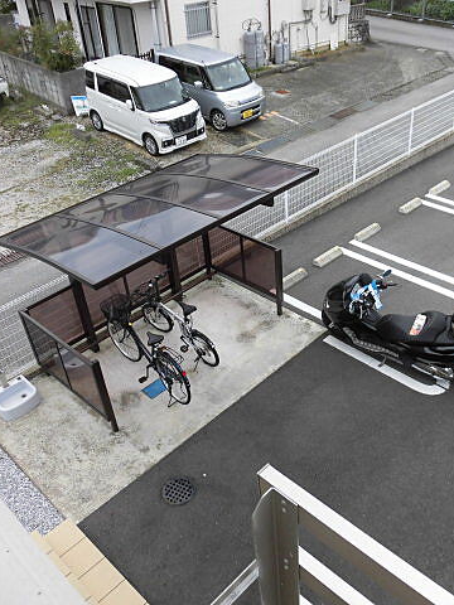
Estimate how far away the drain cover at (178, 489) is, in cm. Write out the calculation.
Endpoints: (161, 490), (195, 490)
True size ~ 33.8 cm
Apparent size = 195 - 161 = 34 px
Focal length ~ 560 px
Depth = focal length * true size / apparent size = 560 * 33.8 / 34 = 556.7 cm
